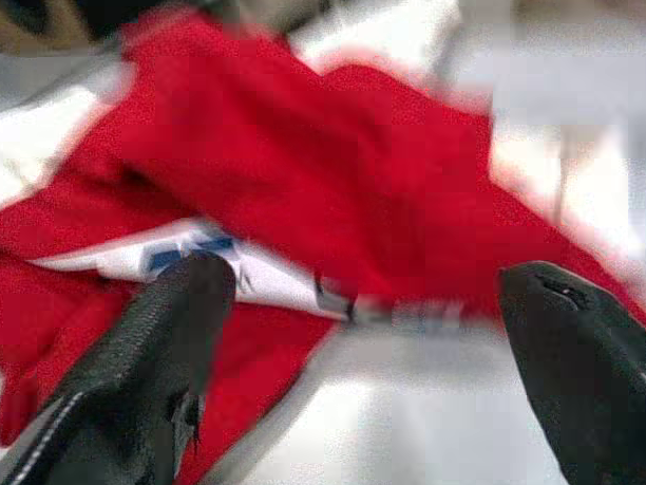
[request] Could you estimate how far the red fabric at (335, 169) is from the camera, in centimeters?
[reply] The camera is 18.1 centimeters from the red fabric at (335, 169).
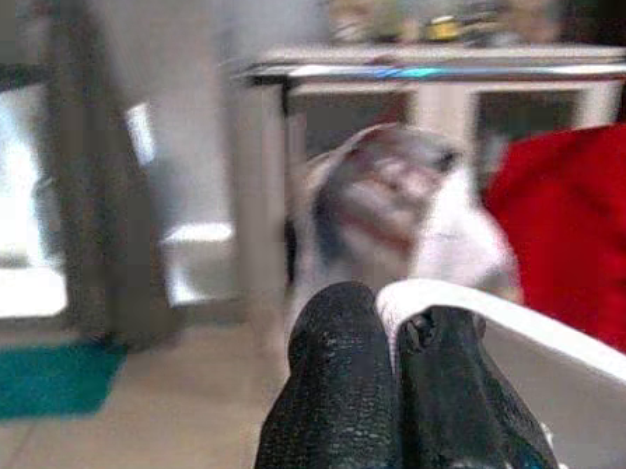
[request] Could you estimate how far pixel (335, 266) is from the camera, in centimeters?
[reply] The camera is 65.4 centimeters from pixel (335, 266).
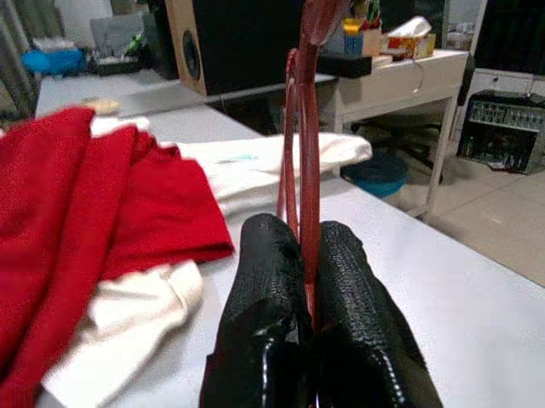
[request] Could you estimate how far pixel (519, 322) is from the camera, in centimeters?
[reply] The camera is 21.0 centimeters from pixel (519, 322).
